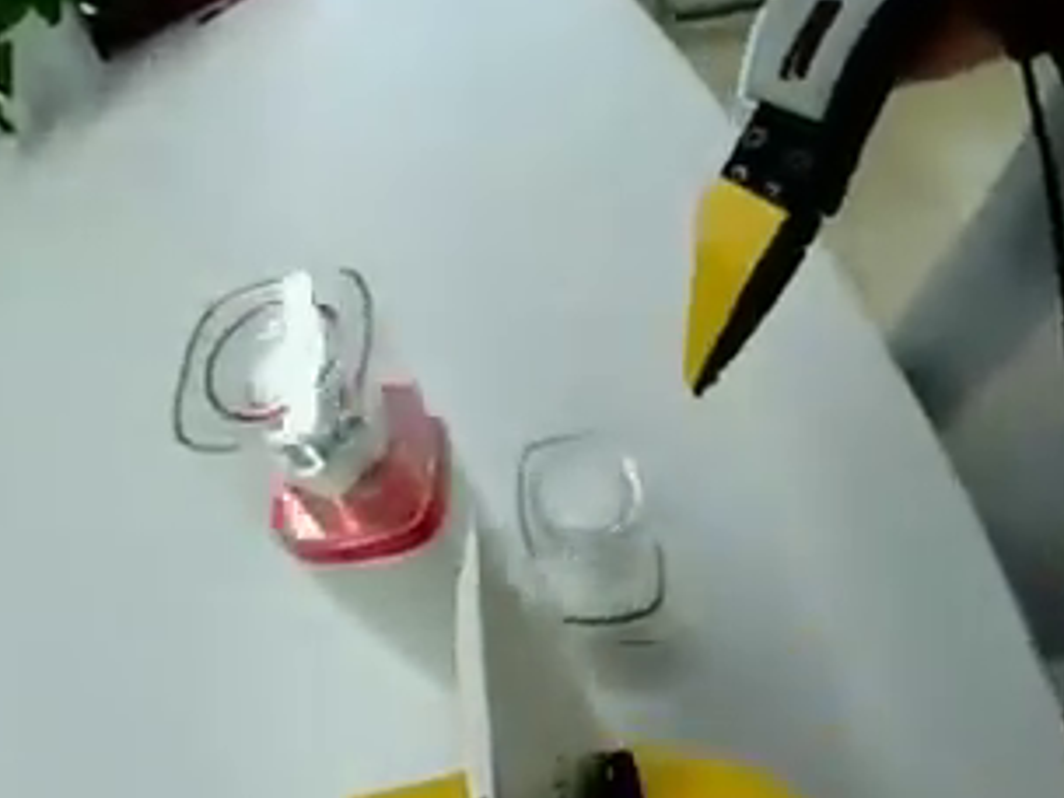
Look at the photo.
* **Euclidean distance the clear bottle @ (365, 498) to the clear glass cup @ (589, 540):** 1.8 inches
